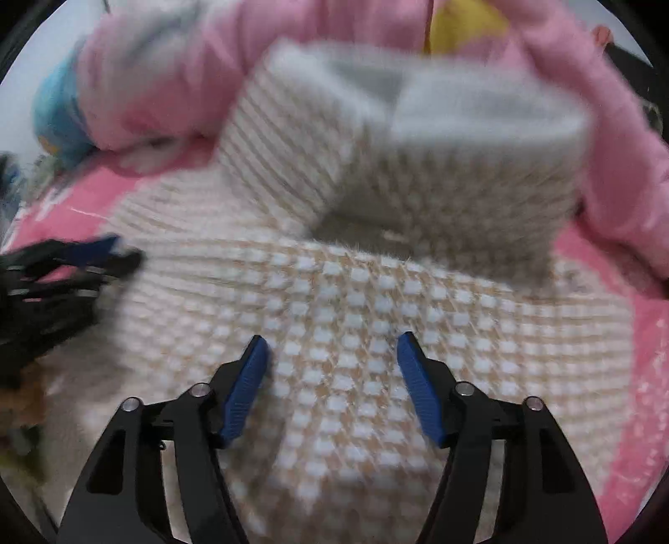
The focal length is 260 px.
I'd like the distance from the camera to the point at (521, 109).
Around 7.7 centimetres.
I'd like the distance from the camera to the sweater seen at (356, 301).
Around 13.2 centimetres.
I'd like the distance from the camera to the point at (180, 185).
Around 19.3 centimetres.
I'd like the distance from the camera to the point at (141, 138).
Around 26.5 centimetres.
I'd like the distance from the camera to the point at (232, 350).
Around 12.3 centimetres.
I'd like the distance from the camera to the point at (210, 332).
Around 12.9 centimetres.
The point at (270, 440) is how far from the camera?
Approximately 10.0 centimetres.
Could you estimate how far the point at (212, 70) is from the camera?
About 14.0 centimetres from the camera.
